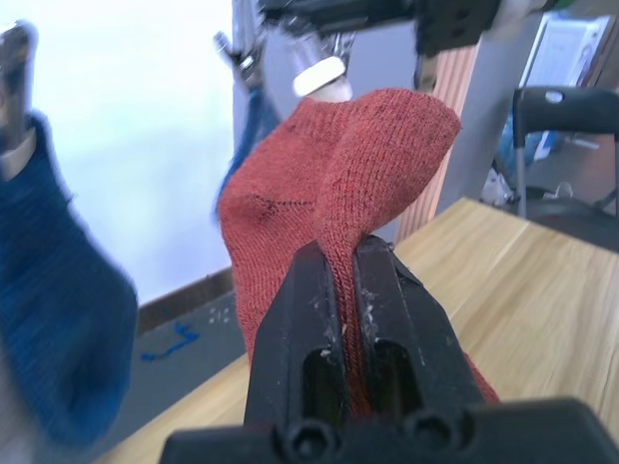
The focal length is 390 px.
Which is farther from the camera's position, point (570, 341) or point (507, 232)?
point (507, 232)

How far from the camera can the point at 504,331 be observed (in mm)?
345

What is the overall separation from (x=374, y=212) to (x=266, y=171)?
2.28 inches

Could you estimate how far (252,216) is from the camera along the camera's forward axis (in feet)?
0.431

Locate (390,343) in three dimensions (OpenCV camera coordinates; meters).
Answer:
(0.013, 0.018, 0.062)

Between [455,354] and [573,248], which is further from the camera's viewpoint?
[573,248]

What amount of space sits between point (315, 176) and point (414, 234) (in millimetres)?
364

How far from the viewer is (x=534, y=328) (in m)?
0.353

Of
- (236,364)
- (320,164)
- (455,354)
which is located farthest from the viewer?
(236,364)

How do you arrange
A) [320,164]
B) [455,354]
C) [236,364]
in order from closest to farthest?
[455,354], [320,164], [236,364]

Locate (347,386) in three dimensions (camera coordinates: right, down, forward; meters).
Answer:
(0.006, 0.026, 0.065)

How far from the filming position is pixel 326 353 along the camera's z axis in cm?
6.2

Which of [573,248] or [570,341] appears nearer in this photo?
[570,341]

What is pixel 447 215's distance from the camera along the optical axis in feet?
1.711

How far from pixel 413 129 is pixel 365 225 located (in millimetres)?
30

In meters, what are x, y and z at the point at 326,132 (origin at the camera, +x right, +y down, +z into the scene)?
(0.006, -0.032, 0.127)

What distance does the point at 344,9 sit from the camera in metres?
0.202

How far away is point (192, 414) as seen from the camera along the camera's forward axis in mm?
257

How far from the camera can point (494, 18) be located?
21.3 centimetres

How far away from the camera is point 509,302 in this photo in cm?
37.8

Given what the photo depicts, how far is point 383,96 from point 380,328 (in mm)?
70
